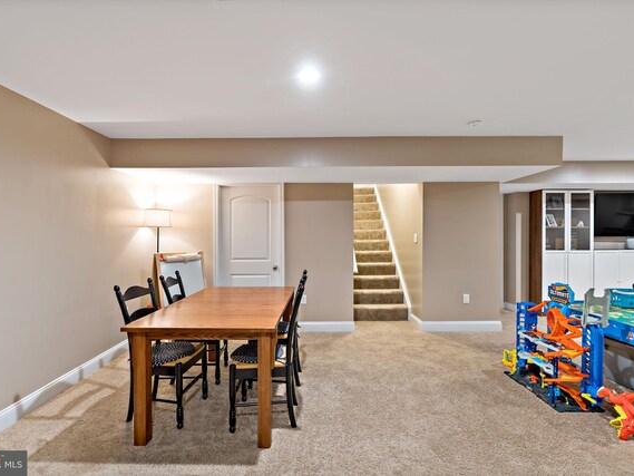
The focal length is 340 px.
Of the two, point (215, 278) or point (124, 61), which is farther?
point (215, 278)

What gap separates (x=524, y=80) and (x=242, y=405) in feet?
9.18

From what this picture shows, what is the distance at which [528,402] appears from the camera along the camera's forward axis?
2.70m

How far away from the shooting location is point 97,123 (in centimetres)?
301

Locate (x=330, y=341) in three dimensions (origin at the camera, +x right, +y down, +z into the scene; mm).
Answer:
(160, 1274, 4246)

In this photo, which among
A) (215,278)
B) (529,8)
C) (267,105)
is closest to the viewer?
(529,8)

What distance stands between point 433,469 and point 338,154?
273 centimetres

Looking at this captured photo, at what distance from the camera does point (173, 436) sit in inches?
86.5

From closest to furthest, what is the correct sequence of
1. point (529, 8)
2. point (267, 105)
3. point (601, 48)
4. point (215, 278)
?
point (529, 8), point (601, 48), point (267, 105), point (215, 278)

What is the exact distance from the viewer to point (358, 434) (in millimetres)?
2258

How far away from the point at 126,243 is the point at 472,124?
3727 millimetres

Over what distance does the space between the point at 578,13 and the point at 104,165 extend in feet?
12.4

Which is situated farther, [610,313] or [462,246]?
[462,246]

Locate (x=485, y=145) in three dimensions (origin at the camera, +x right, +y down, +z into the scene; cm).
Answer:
(170, -94, 355)

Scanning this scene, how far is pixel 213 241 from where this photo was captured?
4.64m

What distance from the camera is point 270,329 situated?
6.68 ft

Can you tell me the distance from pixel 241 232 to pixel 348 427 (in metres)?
3.05

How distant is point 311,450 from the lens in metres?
2.07

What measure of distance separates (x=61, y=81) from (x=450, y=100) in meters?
2.68

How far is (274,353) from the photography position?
2.23 m

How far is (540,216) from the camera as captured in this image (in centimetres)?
550

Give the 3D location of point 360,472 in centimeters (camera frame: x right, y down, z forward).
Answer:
(24, 128, 189)

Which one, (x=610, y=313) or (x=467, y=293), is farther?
(x=467, y=293)
